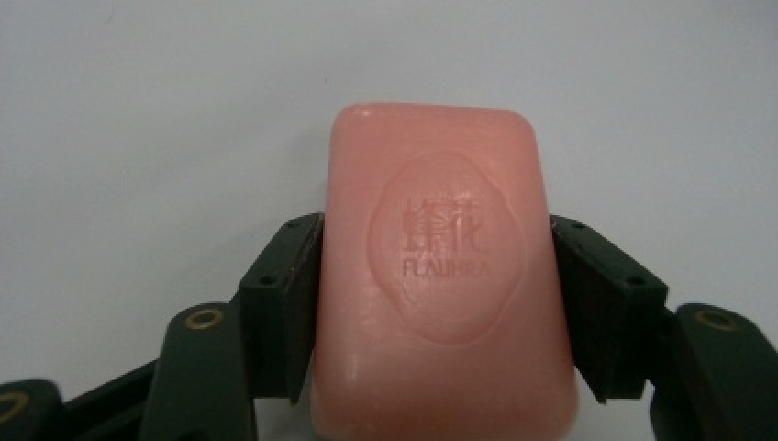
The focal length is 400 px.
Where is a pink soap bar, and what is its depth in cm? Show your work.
Position in the image: (441, 276)
Edge pixels: (322, 272), (556, 272)
Apparent size = 556 - 322 = 234 px
Actual size ≈ 4.4 cm
Distance from the camera = focal length · actual size / apparent size = 400 · 4.4 / 234 = 7.5 cm
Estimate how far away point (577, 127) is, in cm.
13.5
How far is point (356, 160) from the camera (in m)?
0.079
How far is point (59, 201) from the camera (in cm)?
11.3
